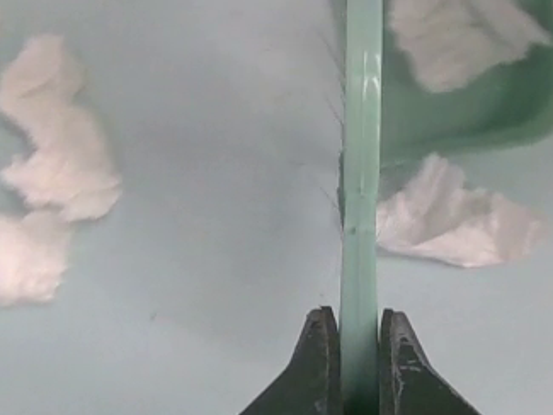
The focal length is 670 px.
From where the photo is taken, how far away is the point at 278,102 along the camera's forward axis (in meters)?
0.385

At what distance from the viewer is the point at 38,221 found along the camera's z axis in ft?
1.308

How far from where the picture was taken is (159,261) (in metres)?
0.391

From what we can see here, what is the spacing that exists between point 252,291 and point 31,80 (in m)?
0.173

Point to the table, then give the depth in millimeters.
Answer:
[198,262], 388 millimeters

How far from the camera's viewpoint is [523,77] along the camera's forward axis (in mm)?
366

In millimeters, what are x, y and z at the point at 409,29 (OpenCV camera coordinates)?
(76, -101, 374)

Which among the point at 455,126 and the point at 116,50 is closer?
the point at 455,126

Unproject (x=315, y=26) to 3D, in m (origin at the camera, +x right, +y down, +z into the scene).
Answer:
(0.023, -0.103, 0.382)

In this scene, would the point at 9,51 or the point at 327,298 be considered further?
the point at 9,51

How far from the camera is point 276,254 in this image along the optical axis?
0.383 metres

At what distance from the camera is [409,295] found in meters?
0.373

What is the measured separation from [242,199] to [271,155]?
0.099 ft

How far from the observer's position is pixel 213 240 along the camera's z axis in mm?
388

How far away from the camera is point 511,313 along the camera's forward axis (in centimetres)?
36.7

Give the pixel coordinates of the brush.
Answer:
(363, 126)

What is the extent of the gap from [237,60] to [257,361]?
172 millimetres

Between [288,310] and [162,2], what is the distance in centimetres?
18.9
